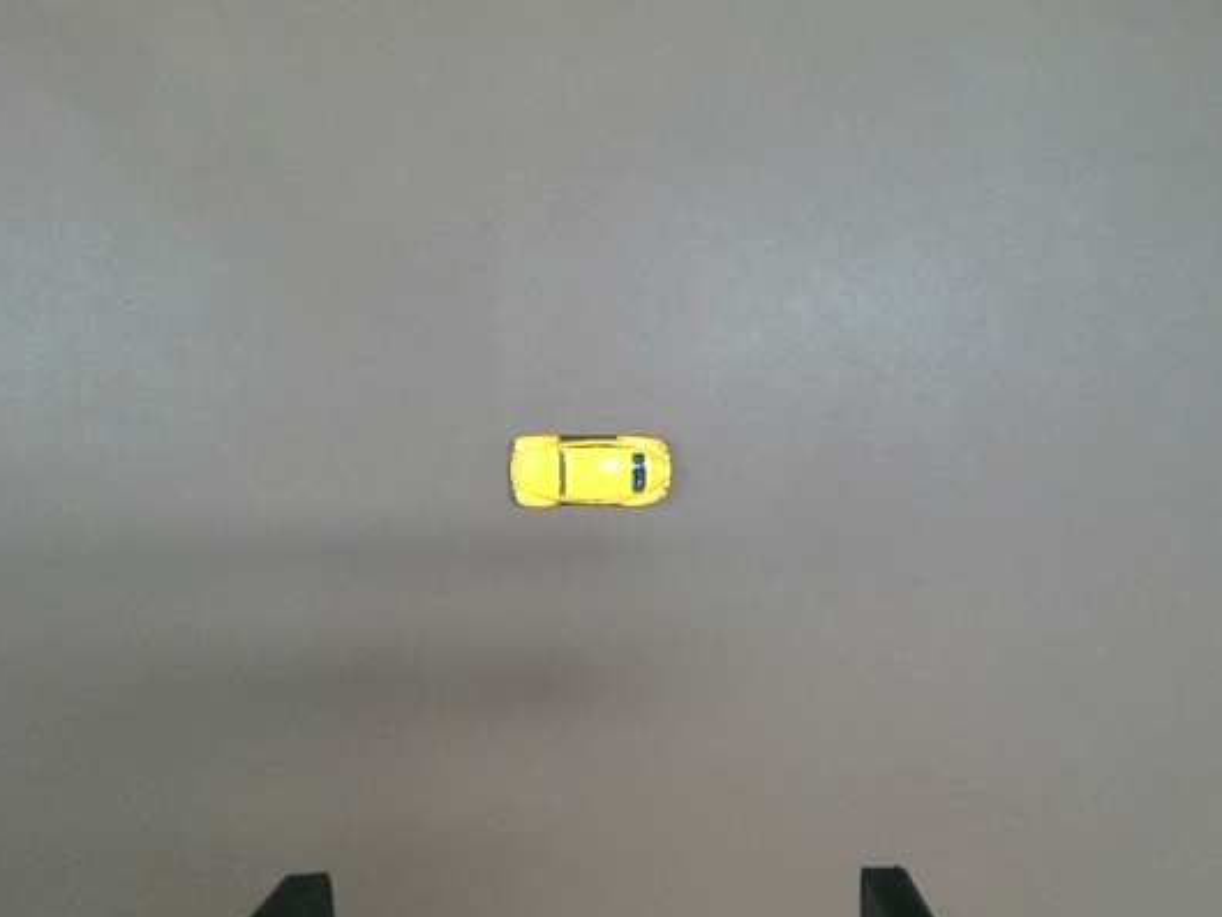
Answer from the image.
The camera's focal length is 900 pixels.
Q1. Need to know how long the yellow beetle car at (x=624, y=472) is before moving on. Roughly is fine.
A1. 102 millimeters

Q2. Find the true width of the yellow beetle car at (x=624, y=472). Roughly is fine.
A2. 46 millimeters

